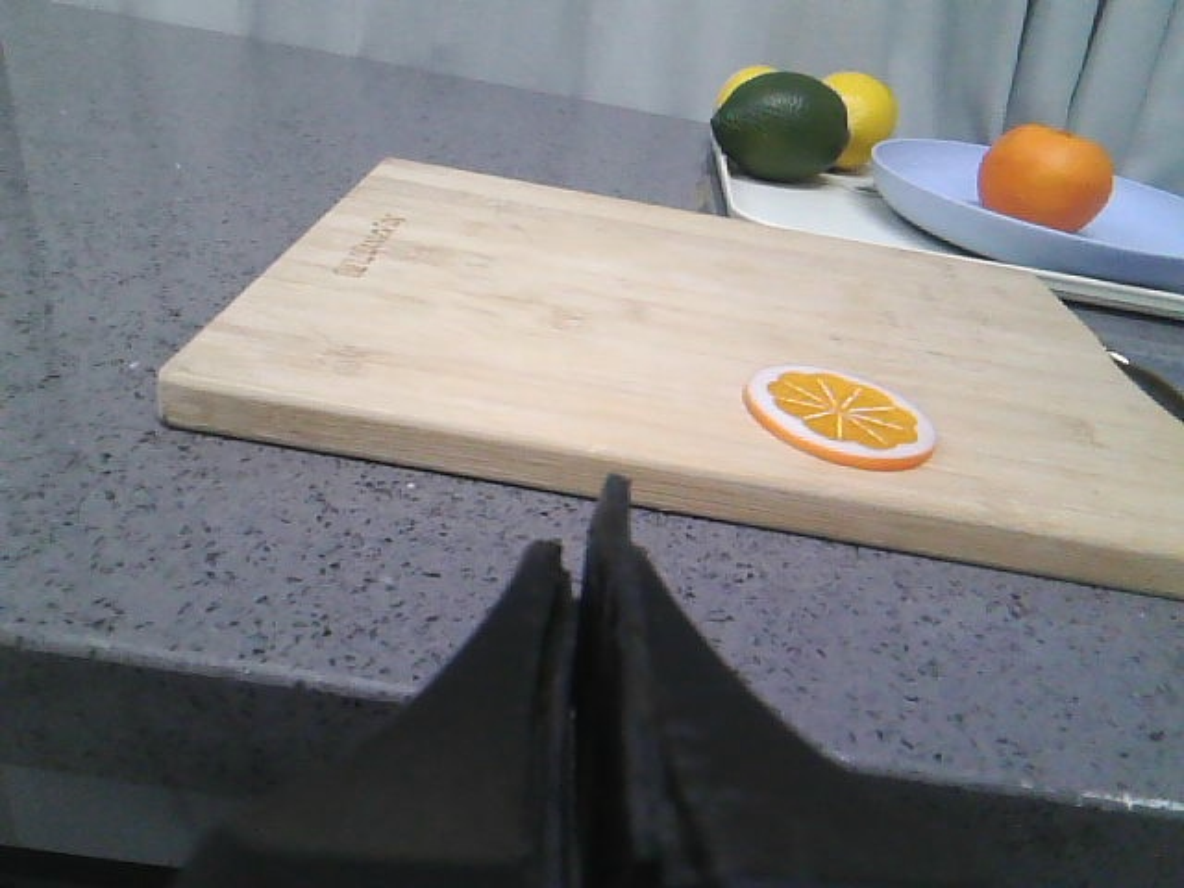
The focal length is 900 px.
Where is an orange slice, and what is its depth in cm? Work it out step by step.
Position in the image: (833, 415)
Edges: (748, 386), (934, 448)
Size in pixels = √((934 - 748)² + (448 - 386)²) = 196 px
Real size ≈ 5.8 cm
Depth = focal length · real size / size in pixels = 900 · 5.8 / 196 = 26.6 cm
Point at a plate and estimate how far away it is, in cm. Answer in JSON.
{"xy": [1099, 254], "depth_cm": 46.1}
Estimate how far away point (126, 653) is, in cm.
18.3
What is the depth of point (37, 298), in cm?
30.5
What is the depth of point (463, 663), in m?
0.088
